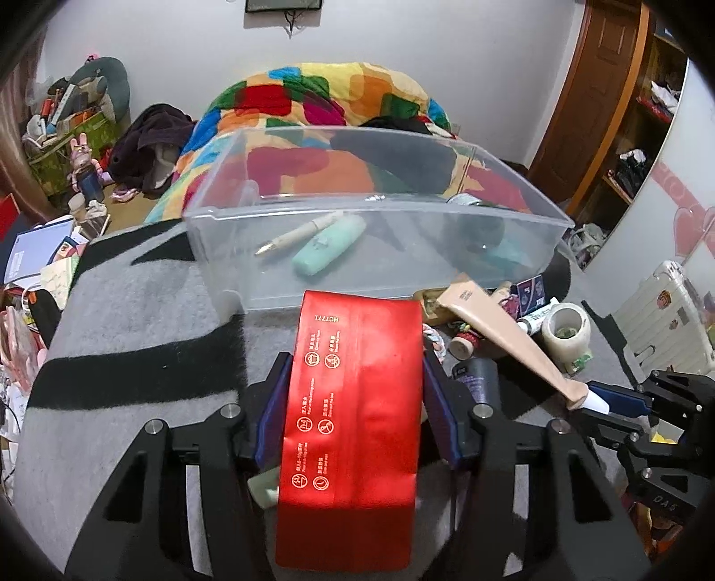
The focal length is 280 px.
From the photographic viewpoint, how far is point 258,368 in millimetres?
137

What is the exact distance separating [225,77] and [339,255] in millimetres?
1682

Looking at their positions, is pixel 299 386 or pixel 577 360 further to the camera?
pixel 577 360

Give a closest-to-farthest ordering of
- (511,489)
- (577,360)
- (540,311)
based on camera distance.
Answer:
(511,489) < (577,360) < (540,311)

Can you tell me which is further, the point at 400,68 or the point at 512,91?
the point at 512,91

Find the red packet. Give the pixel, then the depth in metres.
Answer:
[353,429], 0.092 metres

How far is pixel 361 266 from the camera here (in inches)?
6.05

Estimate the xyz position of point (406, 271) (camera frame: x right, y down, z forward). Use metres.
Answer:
(0.029, -0.010, 0.165)

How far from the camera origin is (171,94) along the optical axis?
101.1 centimetres

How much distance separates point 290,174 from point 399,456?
0.25 metres

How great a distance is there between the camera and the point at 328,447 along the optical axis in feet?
0.29

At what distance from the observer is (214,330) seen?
14.7cm

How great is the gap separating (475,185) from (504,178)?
0.05 meters

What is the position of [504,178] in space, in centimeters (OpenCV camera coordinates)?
(14.6, -10.9, 23.0)

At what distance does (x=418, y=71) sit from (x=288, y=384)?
74.93 inches

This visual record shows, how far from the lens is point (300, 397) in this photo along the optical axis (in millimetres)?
96

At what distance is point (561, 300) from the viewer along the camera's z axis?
0.695 feet

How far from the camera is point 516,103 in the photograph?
1.52m
